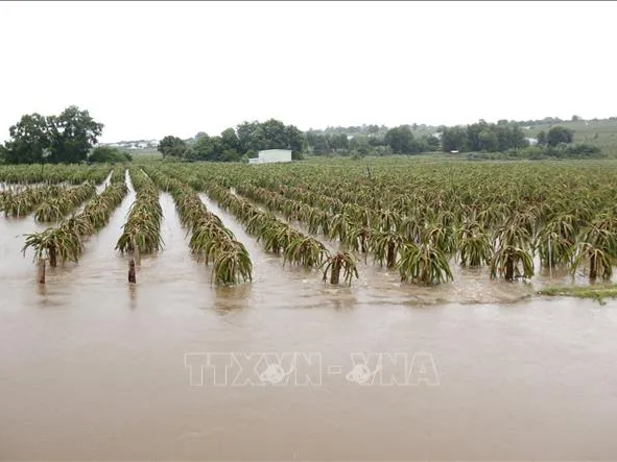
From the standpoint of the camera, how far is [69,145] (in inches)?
1818

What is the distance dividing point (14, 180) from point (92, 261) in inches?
1079

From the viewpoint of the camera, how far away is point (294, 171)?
35.5 m

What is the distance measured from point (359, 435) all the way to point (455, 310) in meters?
3.68

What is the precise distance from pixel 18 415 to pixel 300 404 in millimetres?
2388

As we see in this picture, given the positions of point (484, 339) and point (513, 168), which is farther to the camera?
point (513, 168)

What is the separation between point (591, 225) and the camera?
36.9 feet

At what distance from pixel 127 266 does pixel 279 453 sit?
23.8 feet

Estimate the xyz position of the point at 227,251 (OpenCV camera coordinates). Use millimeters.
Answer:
(-1373, 352, 9417)

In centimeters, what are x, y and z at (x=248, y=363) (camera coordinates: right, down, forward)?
(-64, 142, 597)

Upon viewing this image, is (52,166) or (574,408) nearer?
(574,408)

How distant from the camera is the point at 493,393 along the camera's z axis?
525cm

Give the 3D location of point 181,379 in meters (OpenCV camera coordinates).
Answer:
(-1.26, 1.46, 5.51)

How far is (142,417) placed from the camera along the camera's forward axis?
187 inches

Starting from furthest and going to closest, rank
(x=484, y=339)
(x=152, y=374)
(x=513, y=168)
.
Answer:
(x=513, y=168) → (x=484, y=339) → (x=152, y=374)

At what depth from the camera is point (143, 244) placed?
11901 millimetres

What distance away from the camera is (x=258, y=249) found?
41.4 ft

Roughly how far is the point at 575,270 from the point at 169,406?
7897mm

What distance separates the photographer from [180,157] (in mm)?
70999

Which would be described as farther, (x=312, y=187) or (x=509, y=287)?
(x=312, y=187)

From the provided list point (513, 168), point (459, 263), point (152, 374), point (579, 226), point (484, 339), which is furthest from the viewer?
point (513, 168)

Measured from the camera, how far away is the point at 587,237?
35.3 ft

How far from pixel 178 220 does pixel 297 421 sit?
1386 centimetres
